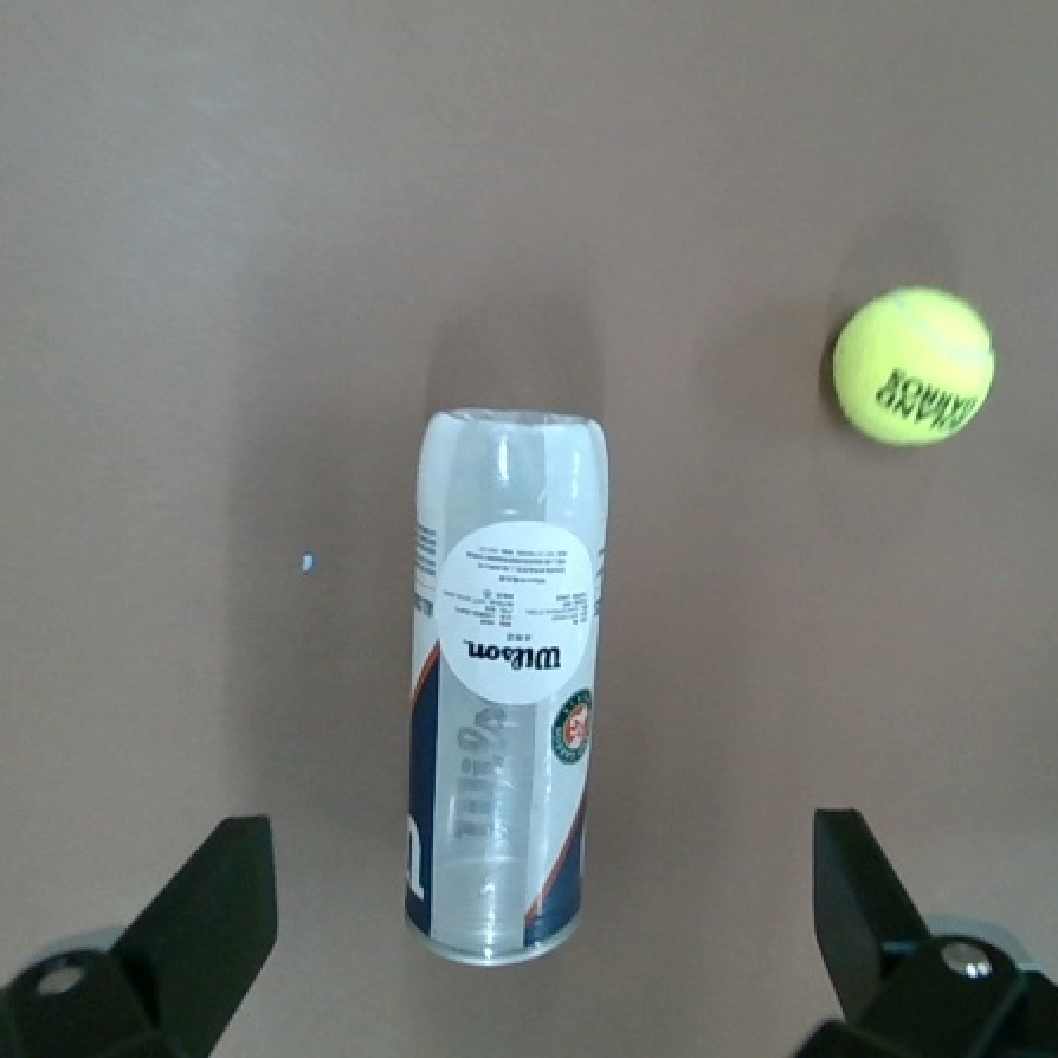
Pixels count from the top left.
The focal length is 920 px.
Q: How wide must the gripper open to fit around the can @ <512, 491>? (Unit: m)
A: approximately 0.07 metres
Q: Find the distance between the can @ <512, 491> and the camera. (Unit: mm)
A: approximately 332 millimetres
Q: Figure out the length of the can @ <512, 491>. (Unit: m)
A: approximately 0.21 metres
